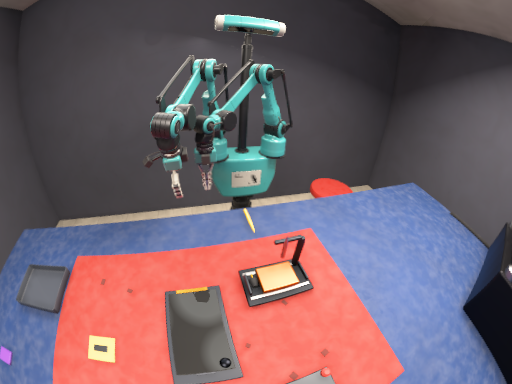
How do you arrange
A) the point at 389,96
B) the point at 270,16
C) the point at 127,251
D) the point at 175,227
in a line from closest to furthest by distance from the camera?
1. the point at 127,251
2. the point at 175,227
3. the point at 270,16
4. the point at 389,96

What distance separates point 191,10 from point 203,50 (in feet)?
1.38

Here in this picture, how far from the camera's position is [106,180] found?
1.63 metres

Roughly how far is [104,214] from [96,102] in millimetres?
1293

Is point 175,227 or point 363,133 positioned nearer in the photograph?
point 175,227

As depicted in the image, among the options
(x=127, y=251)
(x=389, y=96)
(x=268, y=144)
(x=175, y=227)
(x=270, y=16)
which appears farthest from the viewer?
(x=389, y=96)

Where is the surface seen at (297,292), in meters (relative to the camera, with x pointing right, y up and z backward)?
(0.130, -0.314, -0.540)

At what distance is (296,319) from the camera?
0.47 m

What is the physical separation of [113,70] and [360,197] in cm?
218.3

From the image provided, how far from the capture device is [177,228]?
77.1cm

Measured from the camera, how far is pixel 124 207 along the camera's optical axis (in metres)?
1.86

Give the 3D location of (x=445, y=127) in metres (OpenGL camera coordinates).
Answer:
(2.251, 0.766, -1.413)

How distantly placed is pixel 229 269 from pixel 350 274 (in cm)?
44.5

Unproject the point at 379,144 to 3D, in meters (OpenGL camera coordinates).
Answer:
(1.898, 0.730, -2.494)

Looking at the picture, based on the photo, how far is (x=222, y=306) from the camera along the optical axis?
0.49 meters

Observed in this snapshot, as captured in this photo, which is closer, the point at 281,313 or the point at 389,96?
the point at 281,313

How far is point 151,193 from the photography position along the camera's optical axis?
188.9 centimetres

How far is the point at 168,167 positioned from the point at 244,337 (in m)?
0.53

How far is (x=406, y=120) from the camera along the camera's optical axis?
1.96m

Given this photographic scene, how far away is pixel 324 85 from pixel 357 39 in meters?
0.80

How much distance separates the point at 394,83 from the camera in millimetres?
1968

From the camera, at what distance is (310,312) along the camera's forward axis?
49.2cm

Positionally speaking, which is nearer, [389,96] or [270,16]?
[270,16]
